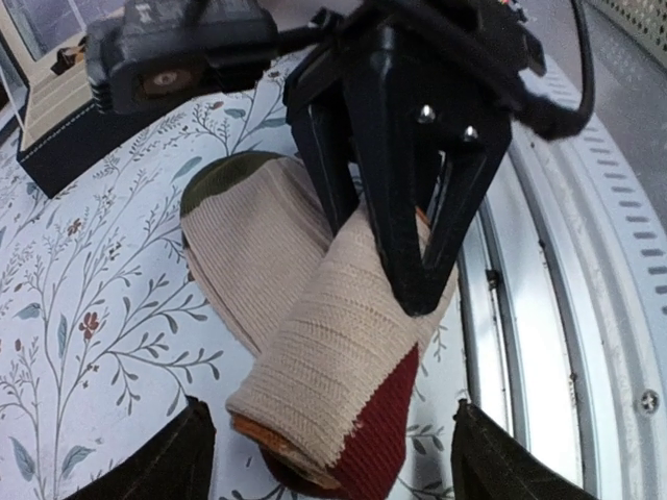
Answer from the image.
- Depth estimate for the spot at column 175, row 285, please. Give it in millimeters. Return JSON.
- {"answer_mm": 164}
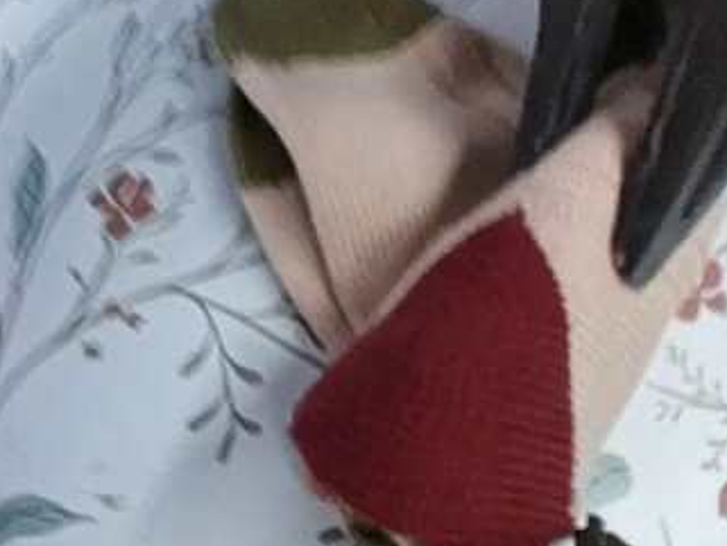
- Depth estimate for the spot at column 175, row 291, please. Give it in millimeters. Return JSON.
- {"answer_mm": 154}
